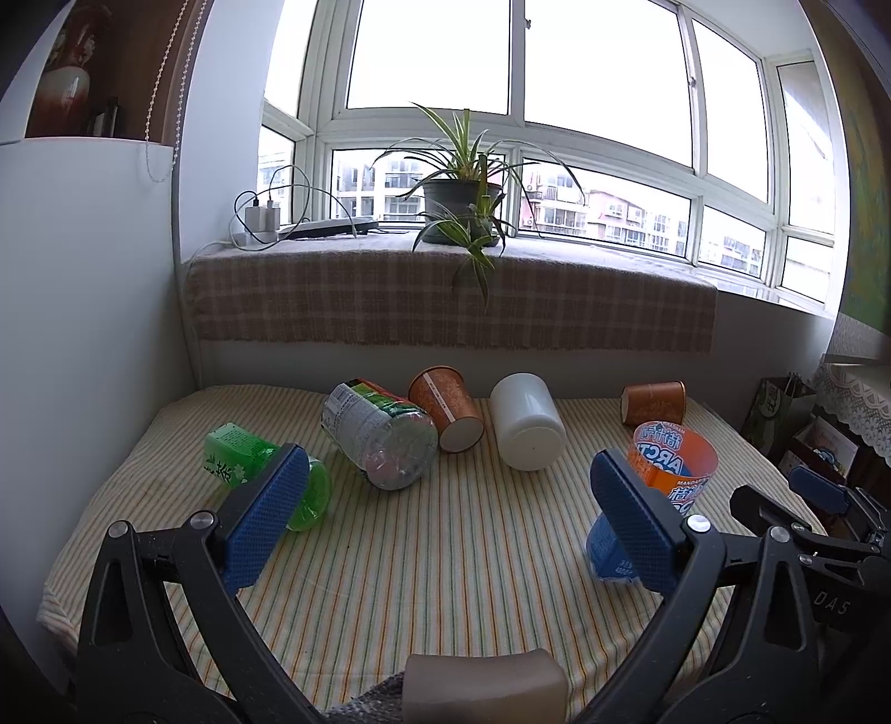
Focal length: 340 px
If a ripple spread out evenly in all directions from the camera, which object would it pass first, the white cup at (530, 433) or the orange paper cup at (672, 458)?
Answer: The orange paper cup
Going to the green bottle at (236, 453) after the white cup at (530, 433), would the gripper head left or right?
Answer: Left
Which way do you tap the white cup at (530, 433), left or right in this view, to close the gap between it and the green bottle at (236, 453)?
Answer: Left
